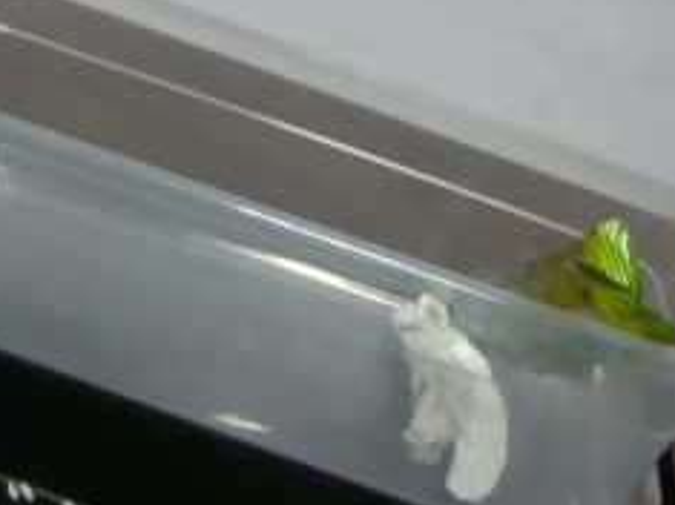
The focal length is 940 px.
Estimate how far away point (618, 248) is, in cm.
27.0
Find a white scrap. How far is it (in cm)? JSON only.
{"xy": [461, 411], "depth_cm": 29.7}
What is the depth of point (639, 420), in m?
0.29
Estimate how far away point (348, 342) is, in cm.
28.6
